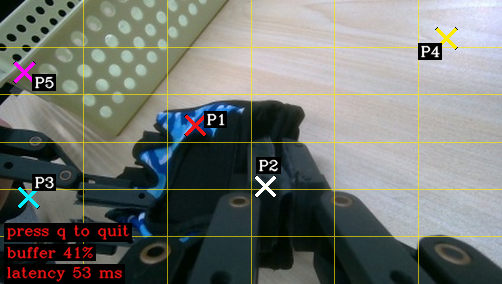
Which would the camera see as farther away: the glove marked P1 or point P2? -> The glove marked P1
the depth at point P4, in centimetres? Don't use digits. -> Fourteen centimetres
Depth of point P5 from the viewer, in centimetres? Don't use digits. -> Sixteen centimetres
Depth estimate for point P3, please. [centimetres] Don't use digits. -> Twenty-four centimetres
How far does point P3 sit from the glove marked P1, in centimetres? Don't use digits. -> Twenty-two centimetres
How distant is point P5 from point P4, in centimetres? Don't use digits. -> Twenty-five centimetres
